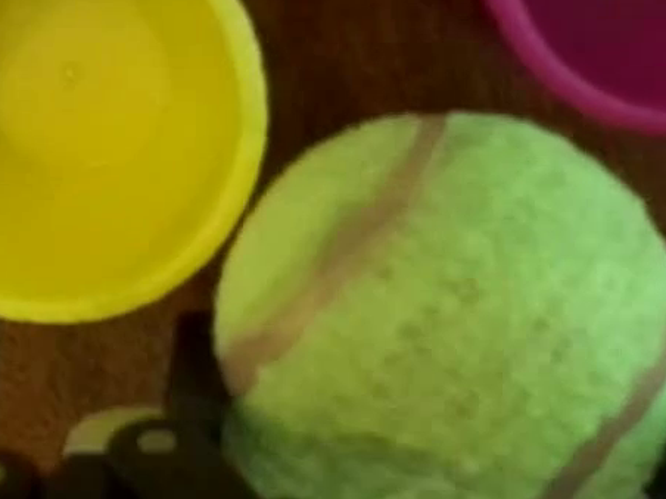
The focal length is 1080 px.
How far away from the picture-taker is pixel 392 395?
12.5cm

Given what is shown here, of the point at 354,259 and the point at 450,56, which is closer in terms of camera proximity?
the point at 354,259

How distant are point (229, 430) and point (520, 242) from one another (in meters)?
0.042

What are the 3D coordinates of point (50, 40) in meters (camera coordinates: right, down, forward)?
(-0.044, -0.033, 0.164)

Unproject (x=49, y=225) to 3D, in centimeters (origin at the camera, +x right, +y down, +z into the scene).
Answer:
(-4.3, -0.4, 16.1)

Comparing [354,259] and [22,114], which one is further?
[22,114]

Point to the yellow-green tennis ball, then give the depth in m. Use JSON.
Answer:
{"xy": [456, 337], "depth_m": 0.124}

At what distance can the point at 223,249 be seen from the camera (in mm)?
180

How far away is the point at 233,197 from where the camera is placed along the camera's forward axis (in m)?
0.145

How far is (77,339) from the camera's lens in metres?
0.187

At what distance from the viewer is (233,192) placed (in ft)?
0.473

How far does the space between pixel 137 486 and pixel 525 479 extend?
1.78 inches

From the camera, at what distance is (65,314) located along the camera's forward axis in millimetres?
148

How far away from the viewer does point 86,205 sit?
167mm

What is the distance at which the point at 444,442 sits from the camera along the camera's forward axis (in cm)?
12.6

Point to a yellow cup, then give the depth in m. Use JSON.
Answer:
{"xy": [43, 93], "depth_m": 0.166}

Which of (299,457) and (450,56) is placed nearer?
(299,457)

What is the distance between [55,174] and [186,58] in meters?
0.030
